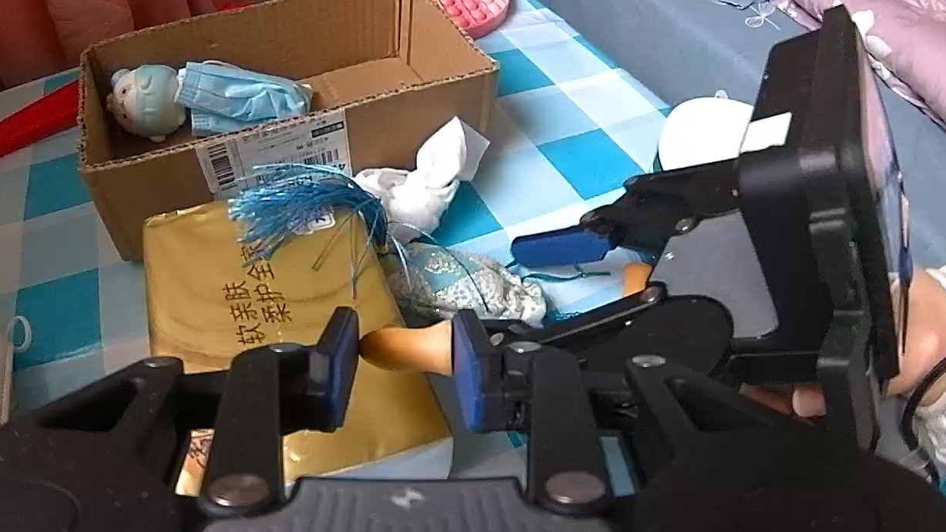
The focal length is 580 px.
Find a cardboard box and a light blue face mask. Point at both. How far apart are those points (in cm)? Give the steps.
Cardboard box: pixel (389, 66), depth ≈ 41.5 cm
Light blue face mask: pixel (227, 98), depth ≈ 33.4 cm
Difference across the image ≈ 10.2 cm
Depth difference = 41.5 - 33.4 = 8.1 cm
Distance = √(difference across the image² + depth difference²) = √(10.2² + 8.1²) = 13.0 cm
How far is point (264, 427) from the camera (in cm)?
7.4
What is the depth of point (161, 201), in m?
0.26
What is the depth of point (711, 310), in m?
0.15
